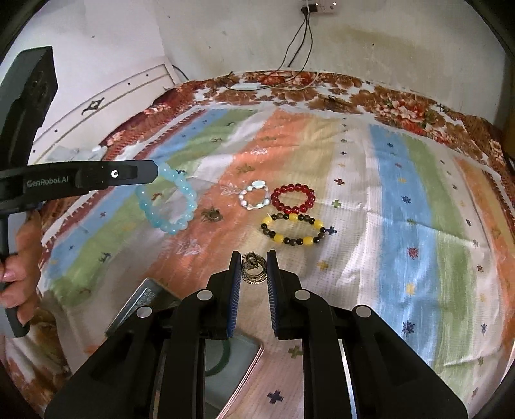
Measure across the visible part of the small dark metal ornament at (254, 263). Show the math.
True size ≈ 2.1 cm
Edges: (254, 252), (254, 284)
Size in the image = 284 - 252 = 32 px
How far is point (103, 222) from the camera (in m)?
0.34
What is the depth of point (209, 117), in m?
0.65
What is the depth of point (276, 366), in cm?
16.2
